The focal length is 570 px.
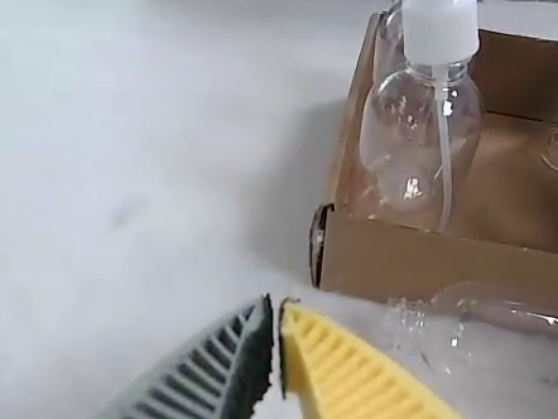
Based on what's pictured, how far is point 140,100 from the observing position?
0.380 metres

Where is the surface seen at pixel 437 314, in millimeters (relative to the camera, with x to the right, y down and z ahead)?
(74, 49, 262)

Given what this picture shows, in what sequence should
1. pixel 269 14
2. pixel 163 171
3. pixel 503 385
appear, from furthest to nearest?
pixel 269 14
pixel 163 171
pixel 503 385

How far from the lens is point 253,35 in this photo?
1.408ft

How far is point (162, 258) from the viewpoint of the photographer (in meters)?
0.291

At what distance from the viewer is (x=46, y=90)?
39.0 cm

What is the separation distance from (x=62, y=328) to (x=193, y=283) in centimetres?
6.1

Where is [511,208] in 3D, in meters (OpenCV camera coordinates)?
(0.137, 0.000, 0.327)

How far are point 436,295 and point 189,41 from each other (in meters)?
0.270

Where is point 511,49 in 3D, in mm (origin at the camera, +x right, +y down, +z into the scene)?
(144, -99, 343)

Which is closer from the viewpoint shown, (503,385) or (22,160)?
(503,385)

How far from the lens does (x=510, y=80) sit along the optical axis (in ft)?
1.187

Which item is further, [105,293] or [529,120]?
[529,120]

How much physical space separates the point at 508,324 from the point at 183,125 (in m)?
0.222

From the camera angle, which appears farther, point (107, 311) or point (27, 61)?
point (27, 61)

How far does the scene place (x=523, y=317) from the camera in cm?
25.5

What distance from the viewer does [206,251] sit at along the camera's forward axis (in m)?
0.294

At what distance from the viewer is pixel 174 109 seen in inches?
14.69

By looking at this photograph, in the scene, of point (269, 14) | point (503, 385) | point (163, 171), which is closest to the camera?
point (503, 385)

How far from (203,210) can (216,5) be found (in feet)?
0.729

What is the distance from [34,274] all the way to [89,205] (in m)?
0.048

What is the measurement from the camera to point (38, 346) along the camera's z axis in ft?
0.856

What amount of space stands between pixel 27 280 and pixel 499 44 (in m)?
0.296
